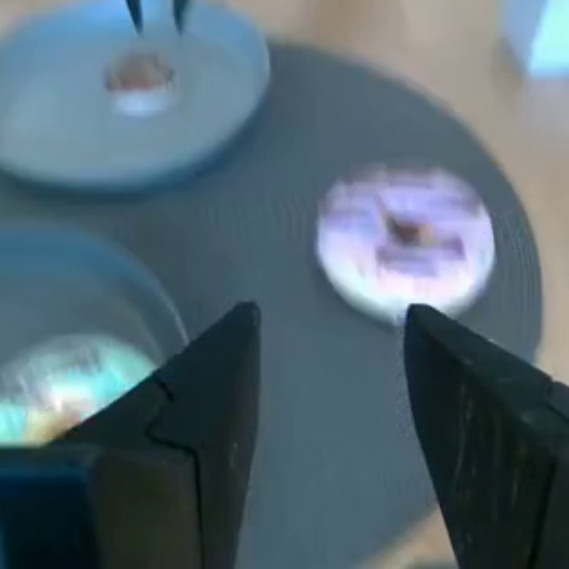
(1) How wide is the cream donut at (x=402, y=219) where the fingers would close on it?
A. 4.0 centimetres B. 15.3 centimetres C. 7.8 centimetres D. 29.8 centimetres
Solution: C
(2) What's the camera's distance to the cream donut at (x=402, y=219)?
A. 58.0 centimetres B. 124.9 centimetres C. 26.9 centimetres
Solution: C
